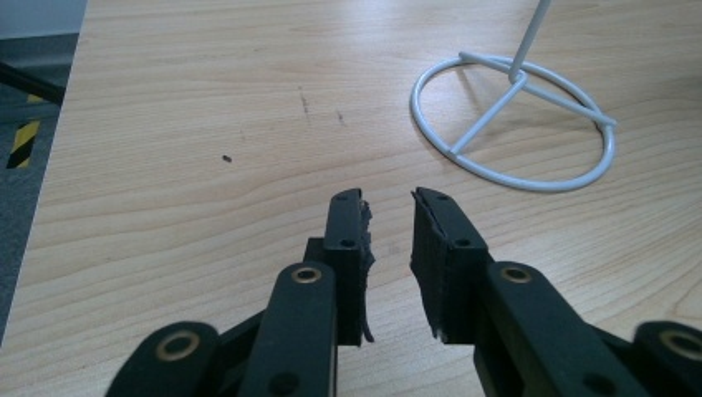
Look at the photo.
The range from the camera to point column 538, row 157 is 227 millimeters.
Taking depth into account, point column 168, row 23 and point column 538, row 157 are 307 millimeters apart.
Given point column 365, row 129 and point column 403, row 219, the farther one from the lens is point column 365, row 129.
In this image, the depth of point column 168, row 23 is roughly 300 millimeters.
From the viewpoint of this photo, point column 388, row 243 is 182 millimeters away.
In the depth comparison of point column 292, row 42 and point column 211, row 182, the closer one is point column 211, row 182.
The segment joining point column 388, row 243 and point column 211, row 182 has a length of 103 millimeters.
